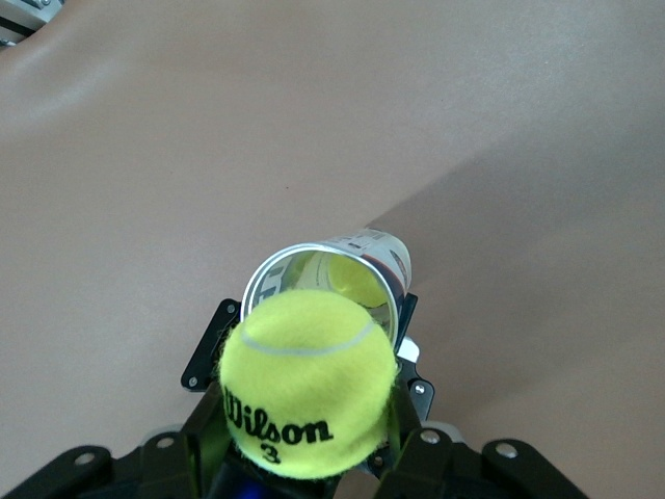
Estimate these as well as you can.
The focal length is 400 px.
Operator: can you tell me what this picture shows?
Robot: a black gripper holds a yellow-green wilson tennis ball in front of the open end of a clear container with another ball inside, over a plain beige surface.
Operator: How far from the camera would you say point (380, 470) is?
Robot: 20 centimeters
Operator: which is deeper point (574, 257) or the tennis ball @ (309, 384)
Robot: point (574, 257)
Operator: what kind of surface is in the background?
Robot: a plain, smooth beige surface
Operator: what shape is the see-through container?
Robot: a cylinder, like a tube
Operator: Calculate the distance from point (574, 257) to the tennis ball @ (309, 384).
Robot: 33 centimeters
